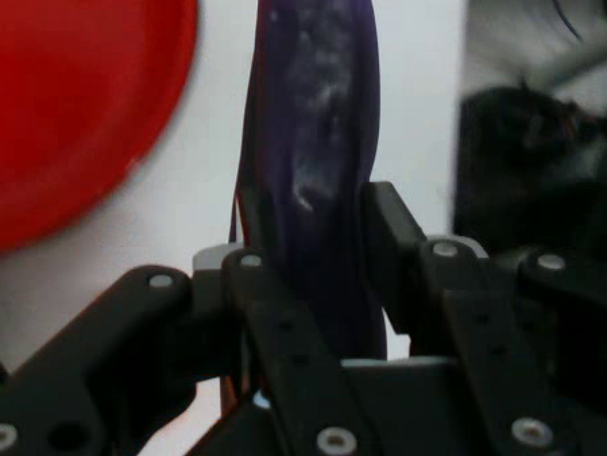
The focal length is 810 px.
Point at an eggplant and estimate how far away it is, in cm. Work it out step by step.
Location: (316, 84)
Edge pixels: (248, 89), (379, 85)
Span in the image = √((379 − 248)² + (89 − 85)²) = 131 px
Real span ≈ 3.1 cm
Distance from the camera = focal length × real span / span in the image = 810 × 3.1 / 131 = 19.2 cm
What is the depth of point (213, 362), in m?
0.149
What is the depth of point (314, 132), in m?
0.187
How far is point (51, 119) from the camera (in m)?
0.385
